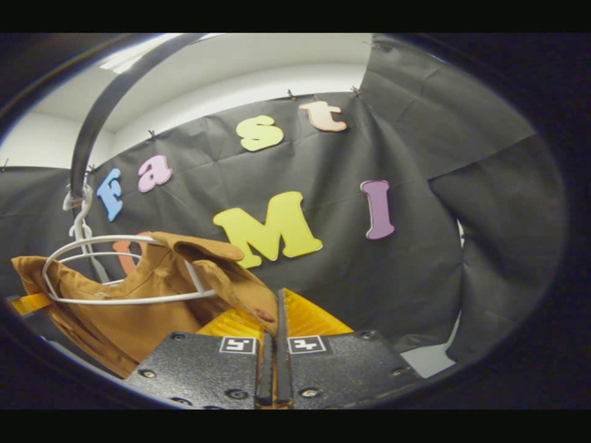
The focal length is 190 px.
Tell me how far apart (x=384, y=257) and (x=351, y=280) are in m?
0.177

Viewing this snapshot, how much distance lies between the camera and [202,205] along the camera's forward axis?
0.672m

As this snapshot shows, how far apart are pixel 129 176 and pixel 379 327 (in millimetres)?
1545

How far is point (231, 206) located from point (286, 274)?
365 millimetres

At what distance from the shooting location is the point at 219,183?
66.1cm

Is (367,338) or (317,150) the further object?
(317,150)

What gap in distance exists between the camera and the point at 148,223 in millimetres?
622

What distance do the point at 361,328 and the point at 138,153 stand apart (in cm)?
152.4

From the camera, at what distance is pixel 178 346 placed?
50mm

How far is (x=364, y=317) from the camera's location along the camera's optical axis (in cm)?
72.8

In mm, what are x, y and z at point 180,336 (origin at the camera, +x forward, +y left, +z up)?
(58, 53, -62)

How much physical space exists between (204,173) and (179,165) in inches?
5.75

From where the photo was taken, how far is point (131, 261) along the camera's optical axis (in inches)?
21.90

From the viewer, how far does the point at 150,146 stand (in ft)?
2.095

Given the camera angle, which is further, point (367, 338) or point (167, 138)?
point (167, 138)

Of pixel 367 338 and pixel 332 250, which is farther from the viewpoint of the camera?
pixel 332 250

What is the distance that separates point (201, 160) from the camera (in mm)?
658

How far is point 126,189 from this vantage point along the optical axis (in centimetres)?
58.4

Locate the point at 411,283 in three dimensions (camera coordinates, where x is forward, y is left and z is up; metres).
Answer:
(0.699, -0.572, -0.314)

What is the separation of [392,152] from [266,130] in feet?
1.743

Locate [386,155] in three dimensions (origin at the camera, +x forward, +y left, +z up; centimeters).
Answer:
(65.2, -38.7, 31.4)
